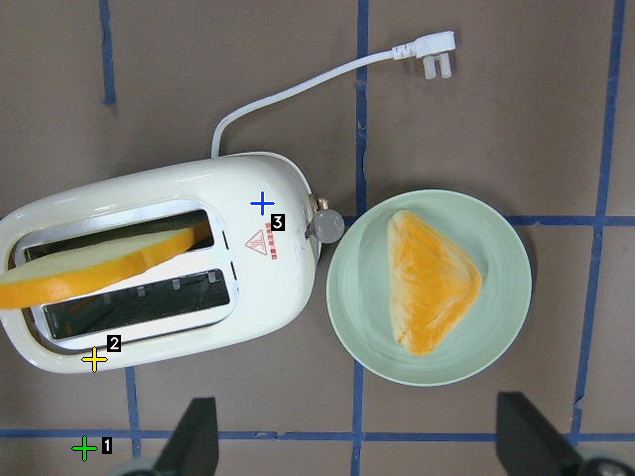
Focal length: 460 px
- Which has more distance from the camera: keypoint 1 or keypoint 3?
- Measured from the camera, the farther of keypoint 3 and keypoint 1 is keypoint 1.
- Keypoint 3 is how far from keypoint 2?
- The straight-line distance between keypoint 2 and keypoint 3 is 6.3 inches.
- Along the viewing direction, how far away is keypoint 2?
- In this image, the depth of keypoint 2 is roughly 12.5 inches.
